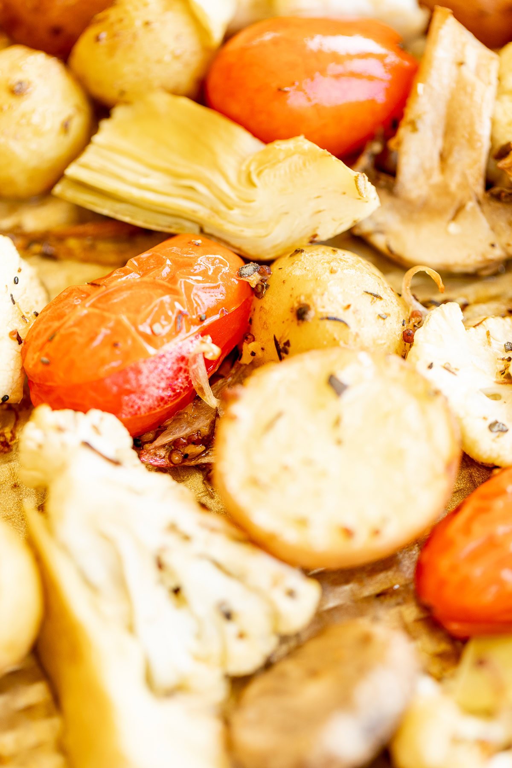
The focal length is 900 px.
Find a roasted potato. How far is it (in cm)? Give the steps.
Position in the image: (336, 458)
Edge pixels: (214, 472), (458, 441)
Apparent span = sqrt((458 - 214)**2 + (472 - 441)**2) = 246 px
Actual span ~ 3.2 cm
Depth = focal length * actual span / apparent span = 900 * 3.2 / 246 = 11.7 cm
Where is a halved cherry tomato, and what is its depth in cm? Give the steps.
Position in the image: (137, 333)
Edge pixels: (31, 398), (241, 264)
Apparent span = sqrt((241 - 31)**2 + (398 - 264)**2) = 249 px
Actual span ~ 3.7 cm
Depth = focal length * actual span / apparent span = 900 * 3.7 / 249 = 13.4 cm
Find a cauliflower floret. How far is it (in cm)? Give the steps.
Position in the image: (160, 556)
Edge pixels: (29, 422), (264, 660)
Apparent span = sqrt((264 - 29)**2 + (660 - 422)**2) = 334 px
Actual span ~ 4.3 cm
Depth = focal length * actual span / apparent span = 900 * 4.3 / 334 = 11.6 cm
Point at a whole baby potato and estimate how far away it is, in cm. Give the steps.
Position in the image: (325, 306)
Edge pixels: (253, 309), (402, 302)
Apparent span = sqrt((402 - 253)**2 + (309 - 302)**2) = 149 px
Actual span ~ 2.3 cm
Depth = focal length * actual span / apparent span = 900 * 2.3 / 149 = 13.9 cm
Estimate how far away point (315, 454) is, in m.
0.12
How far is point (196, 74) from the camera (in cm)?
16.3
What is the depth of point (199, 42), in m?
0.16
